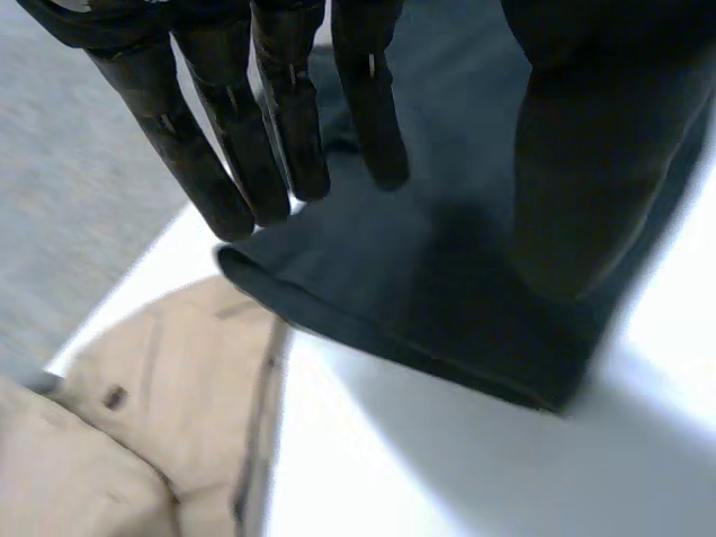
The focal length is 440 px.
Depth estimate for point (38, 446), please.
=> That's 263 mm.
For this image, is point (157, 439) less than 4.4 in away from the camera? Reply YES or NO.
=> NO
